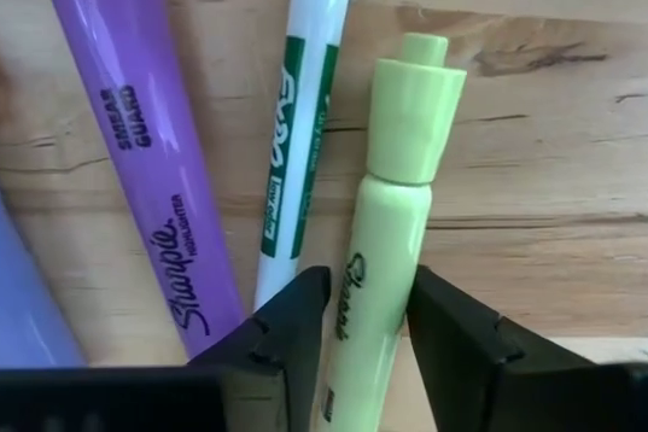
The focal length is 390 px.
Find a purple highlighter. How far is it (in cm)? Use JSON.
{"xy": [117, 27], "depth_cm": 7.2}
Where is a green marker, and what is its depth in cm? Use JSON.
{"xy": [416, 87], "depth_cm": 7.6}
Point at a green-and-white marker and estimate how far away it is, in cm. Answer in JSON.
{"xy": [293, 155], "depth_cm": 8.3}
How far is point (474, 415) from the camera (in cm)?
6.6
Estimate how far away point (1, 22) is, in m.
0.09
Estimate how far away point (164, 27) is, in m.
0.08
